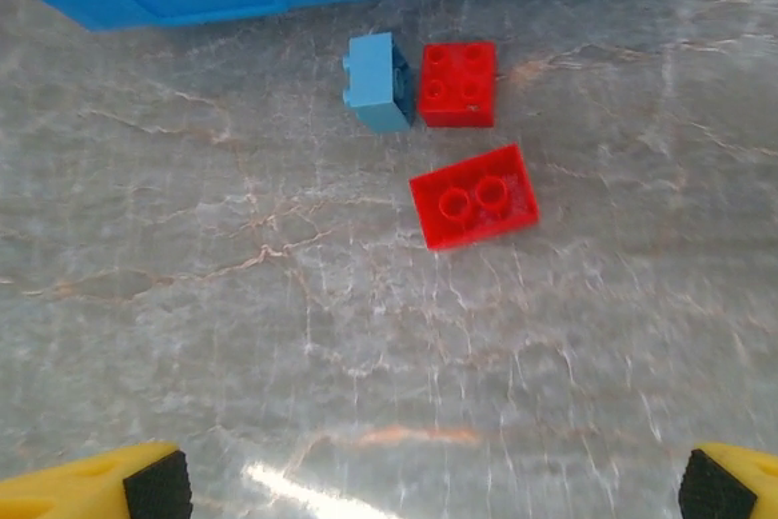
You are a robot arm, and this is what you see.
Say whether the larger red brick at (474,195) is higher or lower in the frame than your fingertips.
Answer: higher
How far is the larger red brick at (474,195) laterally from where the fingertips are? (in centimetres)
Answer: 1.7 centimetres right
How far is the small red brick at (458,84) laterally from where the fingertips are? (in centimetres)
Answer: 1.1 centimetres right
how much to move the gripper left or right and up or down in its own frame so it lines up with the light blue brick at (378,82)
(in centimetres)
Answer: 2.3 centimetres left; 4.8 centimetres up
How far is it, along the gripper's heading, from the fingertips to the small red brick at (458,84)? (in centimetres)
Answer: 17.0 centimetres
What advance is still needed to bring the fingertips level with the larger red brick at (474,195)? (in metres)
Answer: 0.143 metres
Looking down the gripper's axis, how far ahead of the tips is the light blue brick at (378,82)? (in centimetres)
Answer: 16.6 centimetres
